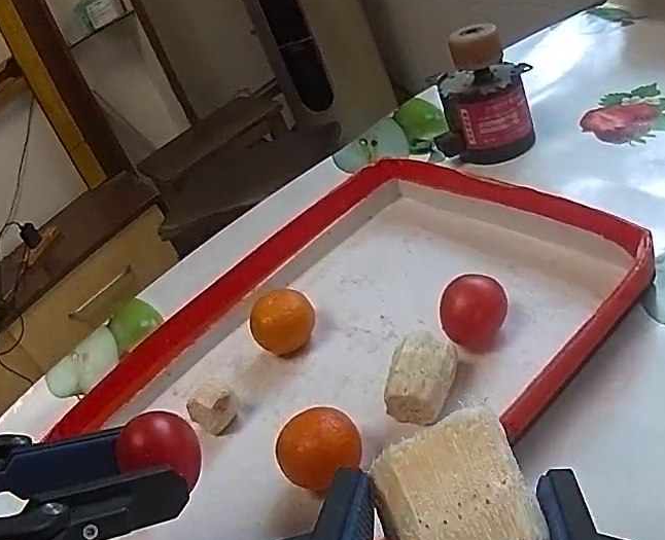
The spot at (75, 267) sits 1735 mm from the camera.
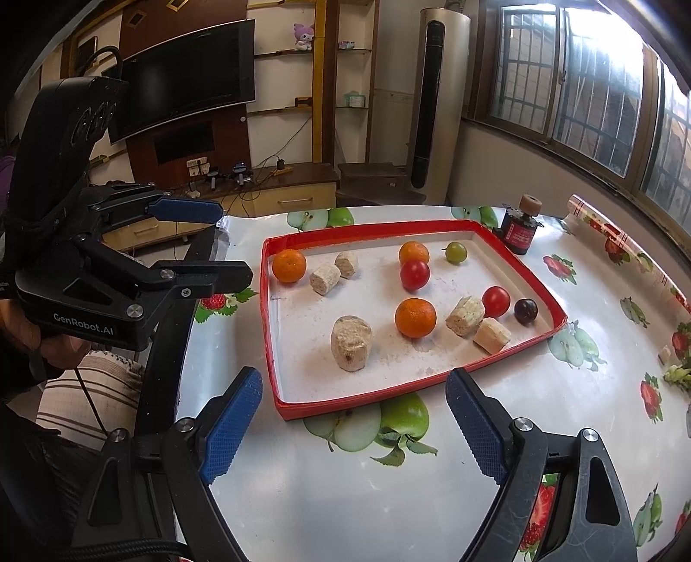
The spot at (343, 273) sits 283 mm from the camera.
